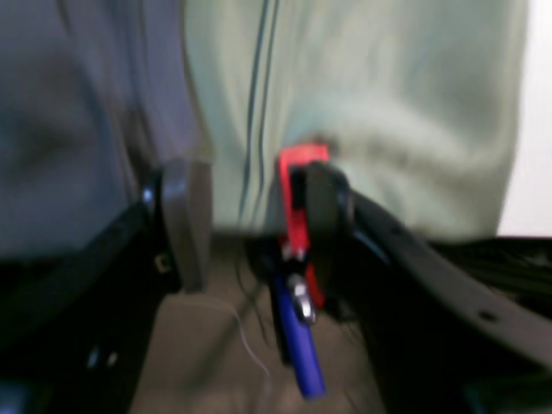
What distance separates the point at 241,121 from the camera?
0.176 m

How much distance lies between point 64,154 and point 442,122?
8.85 inches

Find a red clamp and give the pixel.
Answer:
(298, 196)

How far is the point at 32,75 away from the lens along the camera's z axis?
149mm

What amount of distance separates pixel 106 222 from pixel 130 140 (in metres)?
0.045

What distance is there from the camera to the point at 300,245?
18.2 centimetres

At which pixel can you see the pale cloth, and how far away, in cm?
(378,115), 19.7 cm

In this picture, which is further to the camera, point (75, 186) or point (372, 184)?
point (372, 184)

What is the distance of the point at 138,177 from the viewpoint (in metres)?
0.163

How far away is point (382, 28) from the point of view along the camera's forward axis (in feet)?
0.647

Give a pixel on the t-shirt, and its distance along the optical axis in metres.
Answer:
(5,144), 0.146 metres

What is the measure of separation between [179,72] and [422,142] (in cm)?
15.4

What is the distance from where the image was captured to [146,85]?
16.4cm

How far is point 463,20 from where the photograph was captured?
212 mm

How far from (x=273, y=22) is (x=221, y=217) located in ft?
0.371

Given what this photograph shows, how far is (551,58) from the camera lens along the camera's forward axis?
238 mm

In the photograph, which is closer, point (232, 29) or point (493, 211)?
point (232, 29)

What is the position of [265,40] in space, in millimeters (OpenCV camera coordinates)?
(-6, -93, 176)

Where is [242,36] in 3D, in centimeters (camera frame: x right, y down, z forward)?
(-1.9, -9.4, 17.3)
